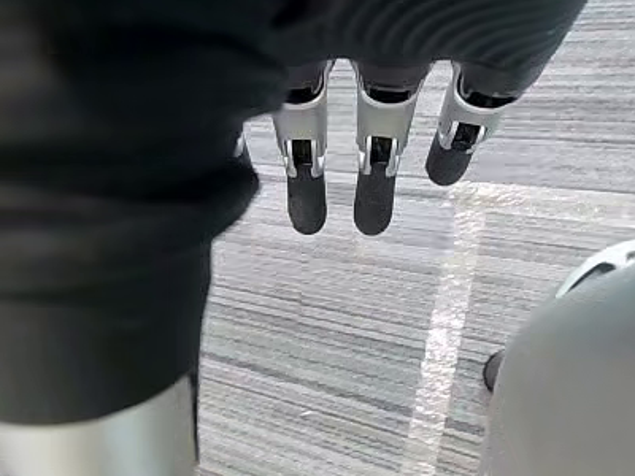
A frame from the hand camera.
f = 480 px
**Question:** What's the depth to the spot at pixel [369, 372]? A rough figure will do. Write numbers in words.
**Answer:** Five hundred sixty-four millimetres

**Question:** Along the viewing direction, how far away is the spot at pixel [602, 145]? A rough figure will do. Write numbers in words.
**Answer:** Five hundred eight millimetres

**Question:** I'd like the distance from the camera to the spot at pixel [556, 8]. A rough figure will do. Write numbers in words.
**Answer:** Seventy-five millimetres

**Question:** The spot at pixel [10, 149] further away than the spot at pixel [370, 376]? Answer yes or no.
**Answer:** No

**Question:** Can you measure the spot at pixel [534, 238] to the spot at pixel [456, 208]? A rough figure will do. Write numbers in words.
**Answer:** Ninety-three millimetres

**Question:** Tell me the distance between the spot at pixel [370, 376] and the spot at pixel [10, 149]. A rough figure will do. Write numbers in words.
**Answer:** Five hundred fifty-three millimetres

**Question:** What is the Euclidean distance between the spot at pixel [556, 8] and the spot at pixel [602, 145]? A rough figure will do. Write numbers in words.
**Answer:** Five hundred fifteen millimetres

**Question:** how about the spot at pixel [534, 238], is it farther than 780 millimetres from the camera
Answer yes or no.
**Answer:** No

